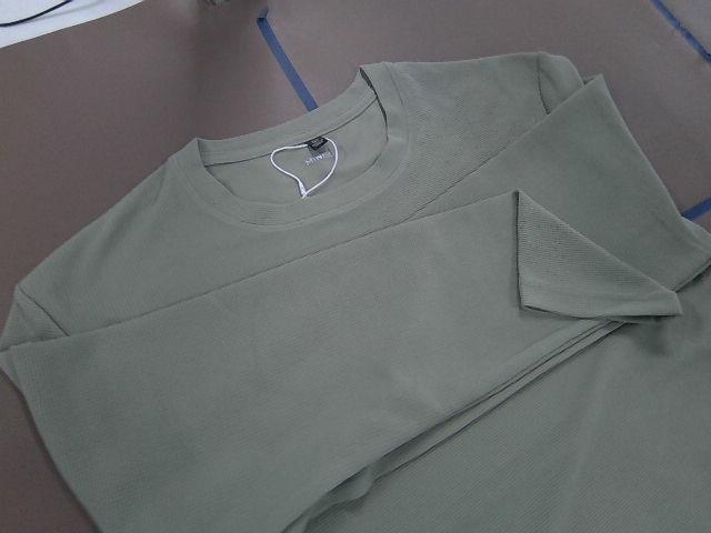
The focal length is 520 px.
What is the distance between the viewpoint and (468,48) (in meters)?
0.49

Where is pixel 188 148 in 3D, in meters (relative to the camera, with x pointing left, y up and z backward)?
(0.134, 0.097, -0.414)

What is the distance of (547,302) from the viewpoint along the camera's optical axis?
396 mm

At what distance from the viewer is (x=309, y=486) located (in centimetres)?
32.1

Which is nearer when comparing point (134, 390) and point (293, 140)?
point (134, 390)

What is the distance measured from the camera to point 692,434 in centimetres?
37.0

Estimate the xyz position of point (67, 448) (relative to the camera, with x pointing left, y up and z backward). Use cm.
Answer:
(18.2, -11.3, -32.5)

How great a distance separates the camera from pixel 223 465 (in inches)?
12.94

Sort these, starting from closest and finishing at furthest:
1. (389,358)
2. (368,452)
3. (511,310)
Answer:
(368,452)
(389,358)
(511,310)

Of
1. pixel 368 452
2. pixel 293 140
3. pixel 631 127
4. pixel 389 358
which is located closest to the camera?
pixel 368 452

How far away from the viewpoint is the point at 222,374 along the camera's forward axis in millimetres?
353

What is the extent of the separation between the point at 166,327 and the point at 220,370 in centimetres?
5.0

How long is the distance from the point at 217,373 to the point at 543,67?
0.40 meters

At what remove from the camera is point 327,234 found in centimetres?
40.2

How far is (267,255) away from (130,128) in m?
0.16

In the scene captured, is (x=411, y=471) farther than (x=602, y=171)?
No

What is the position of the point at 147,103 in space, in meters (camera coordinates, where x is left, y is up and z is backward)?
(0.174, 0.138, -0.431)

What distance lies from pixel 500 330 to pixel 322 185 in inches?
7.03

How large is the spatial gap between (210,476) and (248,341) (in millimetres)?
90

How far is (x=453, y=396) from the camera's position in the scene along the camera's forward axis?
1.170ft

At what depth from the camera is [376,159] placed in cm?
43.3

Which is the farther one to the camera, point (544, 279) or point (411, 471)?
point (544, 279)

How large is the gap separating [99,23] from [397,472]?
44.9 cm
